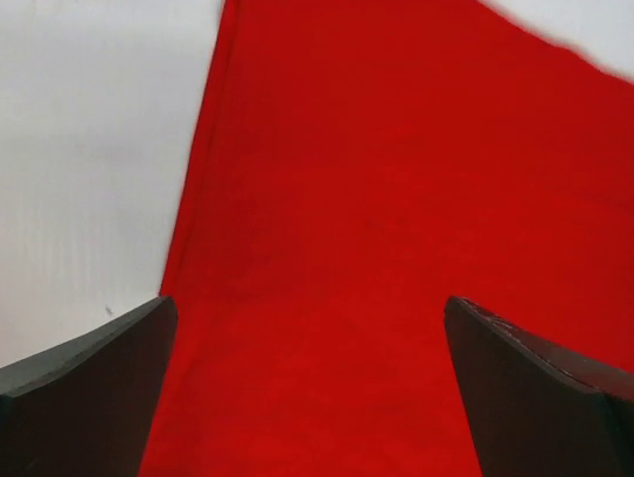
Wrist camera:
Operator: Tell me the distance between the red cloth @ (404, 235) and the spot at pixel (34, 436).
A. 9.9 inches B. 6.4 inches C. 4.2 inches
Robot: A
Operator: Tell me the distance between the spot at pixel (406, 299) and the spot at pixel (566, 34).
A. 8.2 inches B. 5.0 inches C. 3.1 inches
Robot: A
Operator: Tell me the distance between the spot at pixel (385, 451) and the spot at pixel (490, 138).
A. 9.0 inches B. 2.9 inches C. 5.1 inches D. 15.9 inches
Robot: A
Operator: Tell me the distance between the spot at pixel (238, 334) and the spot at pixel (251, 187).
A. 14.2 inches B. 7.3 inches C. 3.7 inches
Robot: C
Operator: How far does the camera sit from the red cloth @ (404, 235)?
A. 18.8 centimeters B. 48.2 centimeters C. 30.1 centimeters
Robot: C
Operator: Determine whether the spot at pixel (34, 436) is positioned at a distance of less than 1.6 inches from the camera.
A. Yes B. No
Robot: B
